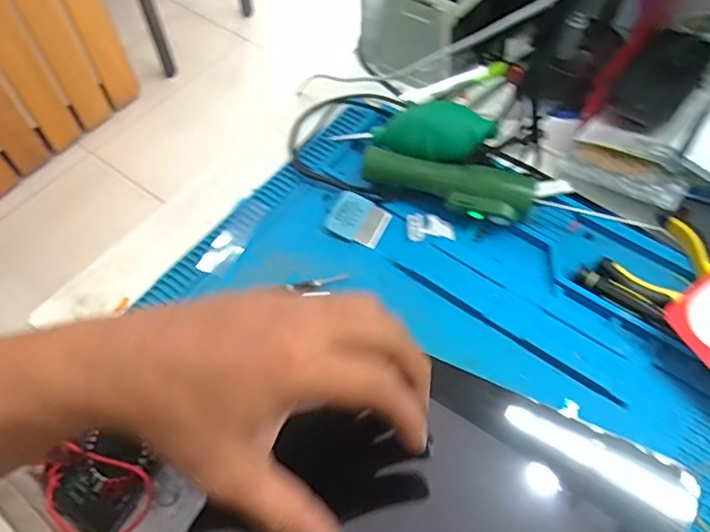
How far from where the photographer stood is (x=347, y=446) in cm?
43.5

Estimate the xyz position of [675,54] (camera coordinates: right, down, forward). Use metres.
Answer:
(0.279, -0.184, 0.490)

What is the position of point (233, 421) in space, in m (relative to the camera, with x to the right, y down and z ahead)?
(-0.054, 0.069, 0.249)

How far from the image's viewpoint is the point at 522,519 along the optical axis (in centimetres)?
67.2

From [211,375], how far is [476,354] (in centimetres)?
21.3

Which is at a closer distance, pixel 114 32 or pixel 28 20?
pixel 28 20

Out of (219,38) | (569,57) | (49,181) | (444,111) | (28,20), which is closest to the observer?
(444,111)

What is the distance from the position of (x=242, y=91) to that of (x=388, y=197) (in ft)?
4.926

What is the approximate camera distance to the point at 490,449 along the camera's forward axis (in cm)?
71.3

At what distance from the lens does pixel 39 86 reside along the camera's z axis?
1452mm

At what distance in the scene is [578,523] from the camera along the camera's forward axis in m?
0.641

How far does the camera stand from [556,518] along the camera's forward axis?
655 millimetres

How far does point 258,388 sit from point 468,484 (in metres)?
0.544

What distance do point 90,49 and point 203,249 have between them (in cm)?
133.4

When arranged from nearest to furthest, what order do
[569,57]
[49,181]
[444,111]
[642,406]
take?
1. [642,406]
2. [444,111]
3. [569,57]
4. [49,181]

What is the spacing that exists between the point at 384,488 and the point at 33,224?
145.0 cm

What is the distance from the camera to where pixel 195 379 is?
24.7cm

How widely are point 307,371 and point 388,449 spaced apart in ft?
0.694

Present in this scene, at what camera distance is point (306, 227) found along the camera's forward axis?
454mm

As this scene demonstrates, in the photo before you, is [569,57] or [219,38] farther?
[219,38]

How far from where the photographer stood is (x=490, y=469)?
2.318 ft

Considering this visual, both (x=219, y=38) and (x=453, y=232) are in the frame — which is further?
(x=219, y=38)

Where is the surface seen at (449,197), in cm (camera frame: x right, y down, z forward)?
(7.4, -5.3, 43.9)
